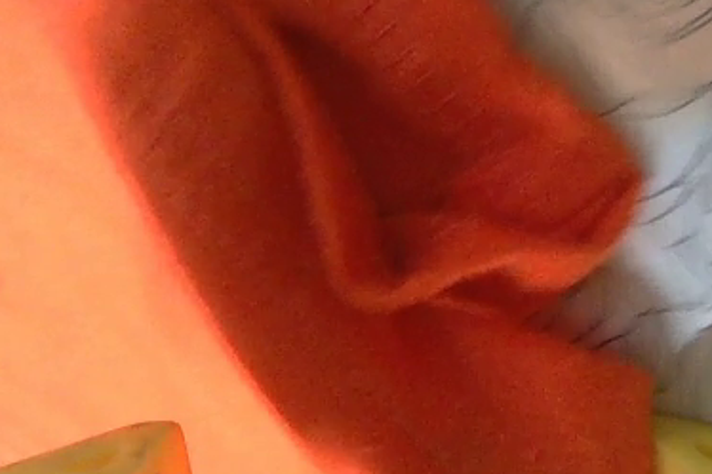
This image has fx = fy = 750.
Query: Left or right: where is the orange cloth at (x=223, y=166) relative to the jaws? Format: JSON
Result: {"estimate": "left"}
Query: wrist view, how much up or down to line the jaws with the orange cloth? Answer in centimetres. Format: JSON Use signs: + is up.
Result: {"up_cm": 3.3}
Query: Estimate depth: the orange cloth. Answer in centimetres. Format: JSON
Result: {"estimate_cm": 9.2}
